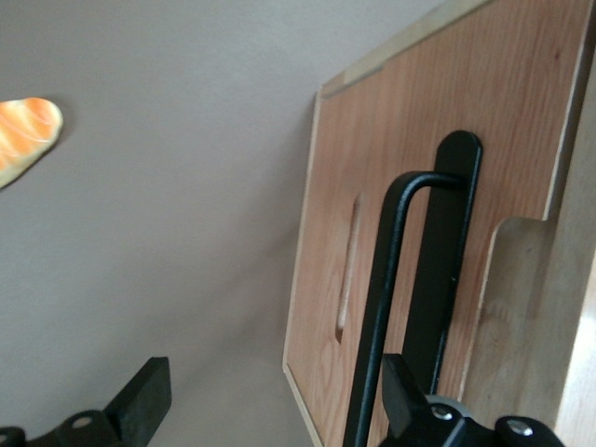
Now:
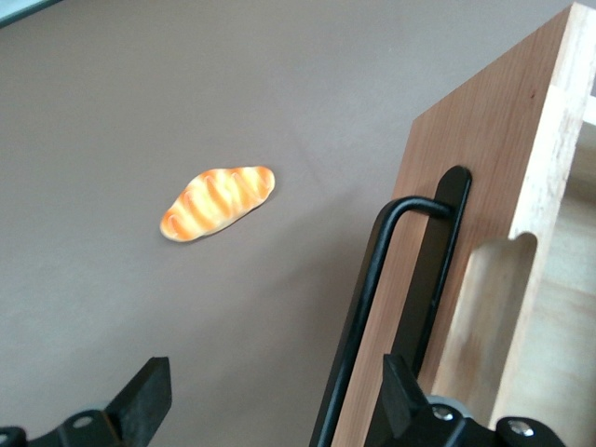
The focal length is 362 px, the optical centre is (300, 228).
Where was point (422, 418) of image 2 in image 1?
on the gripper
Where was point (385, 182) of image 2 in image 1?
[206, 97]
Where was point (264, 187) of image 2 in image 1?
[43, 124]
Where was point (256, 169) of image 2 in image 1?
[24, 103]
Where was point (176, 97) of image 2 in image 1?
out of view
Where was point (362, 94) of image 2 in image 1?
out of view
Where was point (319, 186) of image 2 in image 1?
[125, 113]
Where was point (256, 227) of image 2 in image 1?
[56, 175]
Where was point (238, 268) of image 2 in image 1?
[47, 226]
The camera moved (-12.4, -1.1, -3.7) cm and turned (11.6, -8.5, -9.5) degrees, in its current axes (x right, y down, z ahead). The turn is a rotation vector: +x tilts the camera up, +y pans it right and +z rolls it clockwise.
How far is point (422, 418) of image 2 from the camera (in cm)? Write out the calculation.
In image 1: it moves with the camera, so can't triangulate
Depth by eye ≈ 10.1 cm
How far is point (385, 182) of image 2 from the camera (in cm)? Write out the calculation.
In image 1: (206, 97)
Lens distortion: small
With the camera's turn undone = (206, 97) rotated by (-11.6, 8.5, 9.5) degrees = (280, 169)
Shift in x = 280 - 385 = -105 px
Pixels from centre = 280 - 300 = -20 px
Depth = (focal length · move right - pixels from centre · move ahead) / shift = (362 · (-12.4) - (-20) · (-3.7)) / (-105) = (-4488.8 - 74) / (-105) = -4562.8 / (-105) = 43.5 cm
